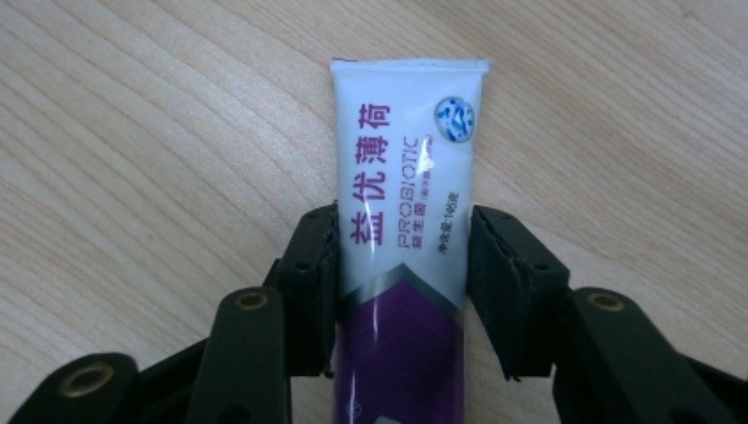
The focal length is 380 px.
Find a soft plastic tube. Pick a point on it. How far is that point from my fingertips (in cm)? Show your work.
Where the fingertips would meet: at (403, 241), depth ~ 11.2 cm
Soft plastic tube: at (406, 101), depth ~ 9.0 cm
Forward = object depth - fingertip depth = 9.0 - 11.2 = -2.2 cm
Right of the fingertips ~ -0.1 cm
Down from the fingertips ~ -3.4 cm
Straight-line distance = sqrt(forward**2 + right**2 + down**2) = sqrt((-2.2)**2 + (-0.1)**2 + (-3.4)**2) = 4.1 cm
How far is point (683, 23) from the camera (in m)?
0.123
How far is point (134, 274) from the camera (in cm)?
11.3
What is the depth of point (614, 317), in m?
0.063
